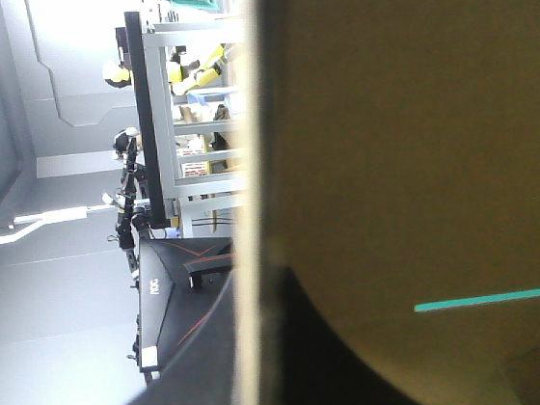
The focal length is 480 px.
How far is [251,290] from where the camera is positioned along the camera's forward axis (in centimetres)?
10.3

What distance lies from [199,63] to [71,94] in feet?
7.135

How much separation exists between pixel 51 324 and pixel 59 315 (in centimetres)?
7.8

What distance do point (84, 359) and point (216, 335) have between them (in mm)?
3070

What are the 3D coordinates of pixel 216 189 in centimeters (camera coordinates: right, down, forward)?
(-23.6, -5.8, 209.3)

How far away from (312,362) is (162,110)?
1777mm

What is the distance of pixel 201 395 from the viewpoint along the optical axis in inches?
2.67

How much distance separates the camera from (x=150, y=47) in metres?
1.656

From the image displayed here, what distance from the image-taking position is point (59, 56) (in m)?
4.851

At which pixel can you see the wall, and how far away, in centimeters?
(79, 303), 320.1 centimeters

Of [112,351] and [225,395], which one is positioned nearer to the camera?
[225,395]

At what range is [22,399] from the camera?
2.594 m

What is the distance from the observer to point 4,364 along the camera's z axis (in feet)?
9.112

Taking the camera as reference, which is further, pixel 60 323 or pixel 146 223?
pixel 60 323

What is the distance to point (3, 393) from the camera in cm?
261.9

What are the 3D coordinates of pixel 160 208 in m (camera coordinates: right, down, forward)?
(-0.447, 0.025, 1.942)

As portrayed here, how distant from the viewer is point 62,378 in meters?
2.711
